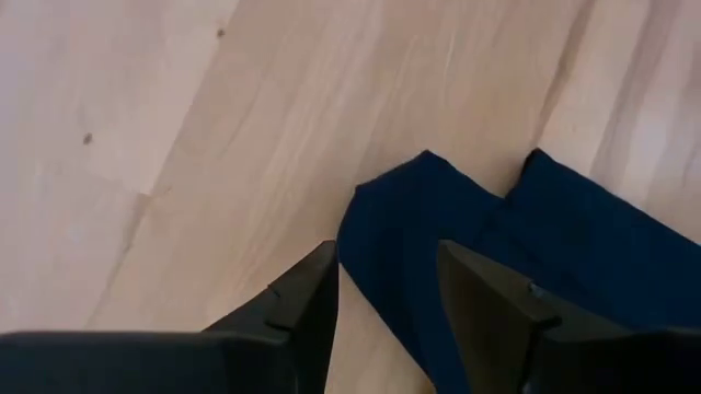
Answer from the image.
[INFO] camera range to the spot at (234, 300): 18.7 cm
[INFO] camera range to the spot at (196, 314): 18.3 cm
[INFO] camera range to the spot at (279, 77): 19.2 cm
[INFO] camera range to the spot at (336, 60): 19.8 cm
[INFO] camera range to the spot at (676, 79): 24.2 cm
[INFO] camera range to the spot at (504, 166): 21.7 cm
